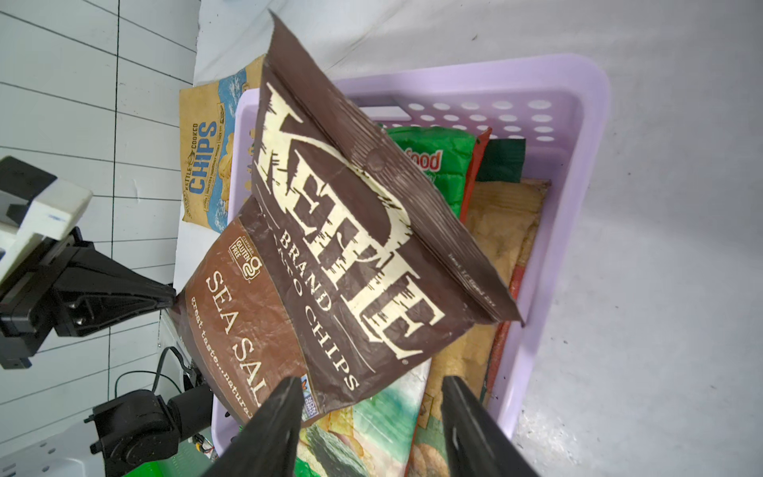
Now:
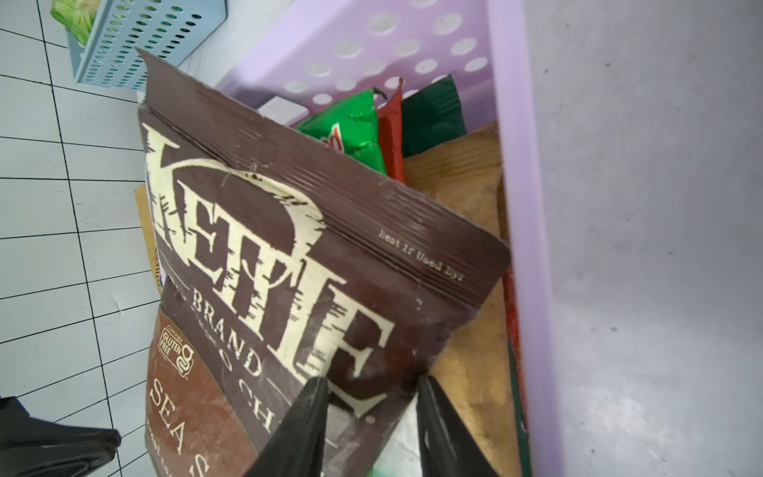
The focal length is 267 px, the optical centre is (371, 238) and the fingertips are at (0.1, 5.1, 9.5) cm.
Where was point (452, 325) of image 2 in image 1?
[478, 324]
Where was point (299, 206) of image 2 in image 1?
[395, 209]
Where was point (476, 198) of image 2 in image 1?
[512, 230]
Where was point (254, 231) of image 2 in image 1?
[356, 218]
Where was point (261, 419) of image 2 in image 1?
[317, 336]
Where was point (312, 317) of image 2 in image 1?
[387, 292]
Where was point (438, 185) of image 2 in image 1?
[485, 209]
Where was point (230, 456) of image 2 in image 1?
[278, 348]
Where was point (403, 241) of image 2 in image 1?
[463, 268]
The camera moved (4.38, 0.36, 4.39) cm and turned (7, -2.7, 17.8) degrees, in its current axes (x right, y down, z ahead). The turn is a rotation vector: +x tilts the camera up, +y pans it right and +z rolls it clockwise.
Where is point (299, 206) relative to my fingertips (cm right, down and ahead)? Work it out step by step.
Same point in image 1: (395, 209)
Lens distortion: small
Without the rotation = (395, 209) rotated by (-7, 2.7, -17.8) degrees = (402, 233)
Disparity in x = 402 - 299 = 103 px
Pixels from centre = 402 - 371 = 31 px
Depth = (focal length · move right - pixels from centre · move ahead) / disparity = (267 · 4.38 - 31 · 4.39) / 103 = (1169.46 - 136.09) / 103 = 1033.37 / 103 = 10.0 cm
Right of the camera = (x - centre x) · depth / focal length = (299 - 371) · 10.0 / 267 = -2.7 cm
Down from the camera = (y - centre y) · depth / focal length = (206 - 238) · 10.0 / 267 = -1.2 cm
Offset = (right, down, depth) - fingertips = (-2.7, -1.2, 10.0) - (0.1, 5.1, 9.5) = (-2.8, -6.3, 0.5) cm
Between the fingers? no
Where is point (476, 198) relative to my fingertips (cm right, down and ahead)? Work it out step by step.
Same point in image 1: (512, 230)
Lens distortion: small
Without the rotation = (512, 230) rotated by (-7, 2.7, -17.8) degrees = (523, 217)
Disparity in x = 523 - 476 = 47 px
Pixels from centre = 523 - 371 = 152 px
Depth = (focal length · move right - pixels from centre · move ahead) / disparity = (267 · 4.38 - 152 · 4.39) / 47 = (1169.46 - 667.28) / 47 = 502.18 / 47 = 10.7 cm
Right of the camera = (x - centre x) · depth / focal length = (476 - 371) · 10.7 / 267 = 4.2 cm
Down from the camera = (y - centre y) · depth / focal length = (198 - 238) · 10.7 / 267 = -1.6 cm
Offset = (right, down, depth) - fingertips = (4.2, -1.6, 10.7) - (0.1, 5.1, 9.5) = (4.1, -6.7, 1.2) cm
Between the fingers? no
